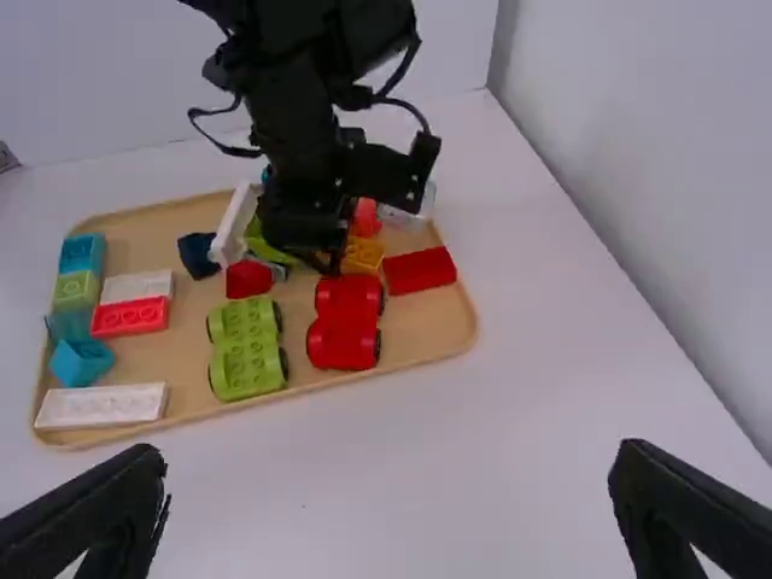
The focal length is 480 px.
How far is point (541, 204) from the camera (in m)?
0.535
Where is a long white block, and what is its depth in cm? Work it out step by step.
Location: (103, 407)
Endpoints: (39, 411), (166, 402)
Size in the image = √((166 − 39)² + (411 − 402)²) = 127 px
True size ≈ 10.2 cm
Depth = focal length × true size / size in the image = 480 × 10.2 / 127 = 38.6 cm
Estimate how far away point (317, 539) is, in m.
0.330
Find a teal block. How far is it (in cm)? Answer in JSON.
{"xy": [83, 360], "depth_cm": 38.7}
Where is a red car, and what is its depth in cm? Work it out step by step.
Location: (346, 339)
Endpoints: (315, 320), (377, 324)
Size in the image = √((377 − 315)² + (324 − 320)²) = 62 px
True size ≈ 5.4 cm
Depth = focal length × true size / size in the image = 480 × 5.4 / 62 = 41.8 cm
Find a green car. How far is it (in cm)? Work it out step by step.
Location: (247, 350)
Endpoints: (212, 352), (280, 344)
Size in the image = √((280 − 212)² + (352 − 344)²) = 68 px
True size ≈ 5.7 cm
Depth = focal length × true size / size in the image = 480 × 5.7 / 68 = 40.2 cm
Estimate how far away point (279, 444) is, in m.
0.371
